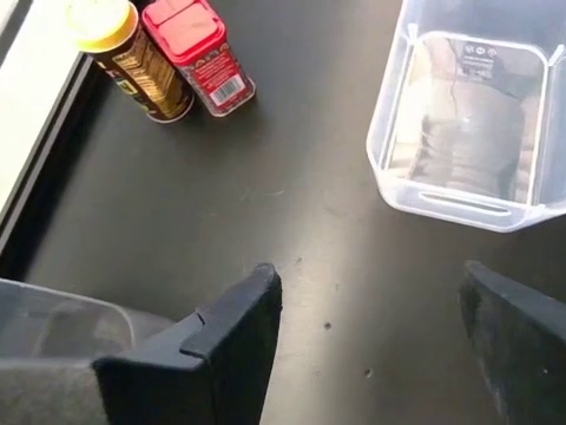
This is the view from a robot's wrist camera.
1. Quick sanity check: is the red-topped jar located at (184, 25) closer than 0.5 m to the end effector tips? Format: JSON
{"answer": true}
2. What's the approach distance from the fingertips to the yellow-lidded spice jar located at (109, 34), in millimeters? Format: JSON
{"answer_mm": 190}
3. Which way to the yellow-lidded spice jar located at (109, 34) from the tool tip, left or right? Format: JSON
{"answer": "left"}
